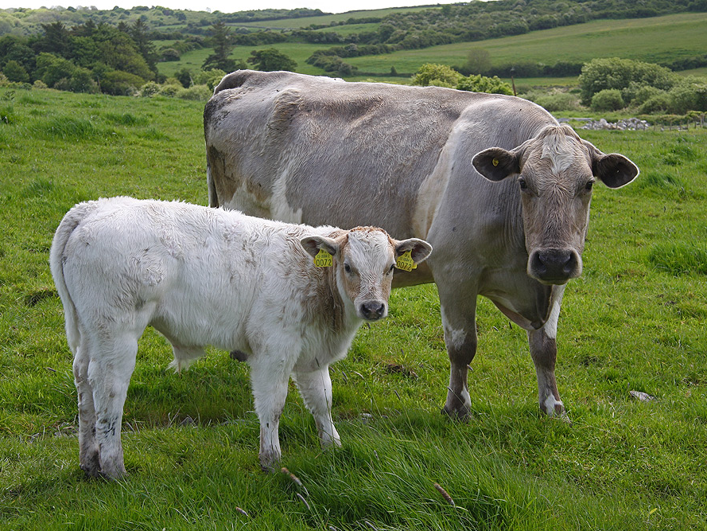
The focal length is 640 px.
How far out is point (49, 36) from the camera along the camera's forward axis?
54441 mm

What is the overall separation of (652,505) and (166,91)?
124 ft

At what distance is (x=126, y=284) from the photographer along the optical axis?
436 centimetres

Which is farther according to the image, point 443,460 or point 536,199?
point 536,199

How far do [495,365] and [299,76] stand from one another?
14.7 feet

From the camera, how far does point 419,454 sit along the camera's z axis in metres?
4.15

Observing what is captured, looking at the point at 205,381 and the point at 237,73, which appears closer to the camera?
the point at 205,381

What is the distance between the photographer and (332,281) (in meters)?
4.84

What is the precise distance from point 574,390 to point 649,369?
994 millimetres

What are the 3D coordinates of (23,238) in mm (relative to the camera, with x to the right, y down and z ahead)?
(-4883, -401, 9472)

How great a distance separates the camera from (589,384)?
623 cm

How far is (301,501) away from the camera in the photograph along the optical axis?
393 cm

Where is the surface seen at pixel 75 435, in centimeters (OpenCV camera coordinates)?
(-227, 138, 522)

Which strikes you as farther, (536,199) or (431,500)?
(536,199)

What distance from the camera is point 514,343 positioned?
7273 mm

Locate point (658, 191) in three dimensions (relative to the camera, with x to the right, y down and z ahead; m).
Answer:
(6.33, -1.54, 13.11)

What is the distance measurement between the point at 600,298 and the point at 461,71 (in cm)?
6288

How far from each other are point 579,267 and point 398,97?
3.12 meters

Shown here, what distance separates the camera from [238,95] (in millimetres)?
8255

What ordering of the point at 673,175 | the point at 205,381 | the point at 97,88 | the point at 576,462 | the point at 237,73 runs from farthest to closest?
the point at 97,88
the point at 673,175
the point at 237,73
the point at 205,381
the point at 576,462

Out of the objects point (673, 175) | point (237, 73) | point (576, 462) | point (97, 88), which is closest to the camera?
point (576, 462)

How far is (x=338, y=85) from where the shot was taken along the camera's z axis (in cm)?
773

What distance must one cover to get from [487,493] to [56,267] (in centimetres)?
336
